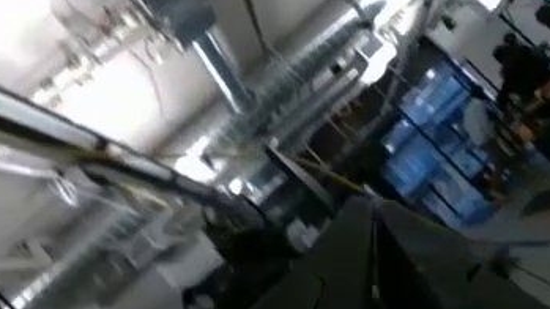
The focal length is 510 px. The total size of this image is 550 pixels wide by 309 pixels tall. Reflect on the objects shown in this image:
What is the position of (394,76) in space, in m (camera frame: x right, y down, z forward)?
(1.227, -0.796, 5.074)

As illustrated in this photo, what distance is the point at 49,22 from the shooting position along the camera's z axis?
8.609ft

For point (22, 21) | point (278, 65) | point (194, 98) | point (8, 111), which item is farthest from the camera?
point (278, 65)

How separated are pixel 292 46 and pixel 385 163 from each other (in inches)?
60.87

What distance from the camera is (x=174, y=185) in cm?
357.8

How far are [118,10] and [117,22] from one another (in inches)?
2.63

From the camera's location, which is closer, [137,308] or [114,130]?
[114,130]

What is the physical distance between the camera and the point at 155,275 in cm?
490.3

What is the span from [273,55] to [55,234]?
91.80 inches

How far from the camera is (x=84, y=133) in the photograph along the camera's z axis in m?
2.329

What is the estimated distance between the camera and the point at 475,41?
4.869 m

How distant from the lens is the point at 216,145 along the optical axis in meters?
4.705

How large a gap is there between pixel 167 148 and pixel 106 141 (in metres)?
1.836

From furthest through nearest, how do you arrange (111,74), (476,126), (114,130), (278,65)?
(476,126) > (278,65) > (114,130) > (111,74)

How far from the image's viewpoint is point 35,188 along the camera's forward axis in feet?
12.247

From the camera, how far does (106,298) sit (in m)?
4.884

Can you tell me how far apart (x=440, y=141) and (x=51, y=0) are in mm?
3702

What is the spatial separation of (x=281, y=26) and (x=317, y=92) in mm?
967

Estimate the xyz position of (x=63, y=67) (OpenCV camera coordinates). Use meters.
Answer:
(-1.120, -0.473, 2.830)

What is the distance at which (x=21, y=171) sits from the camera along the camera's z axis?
338.7cm

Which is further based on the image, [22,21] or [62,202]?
[62,202]

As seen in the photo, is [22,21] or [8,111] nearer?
[8,111]

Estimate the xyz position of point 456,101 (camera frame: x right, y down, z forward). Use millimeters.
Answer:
(1800, -523, 4879)
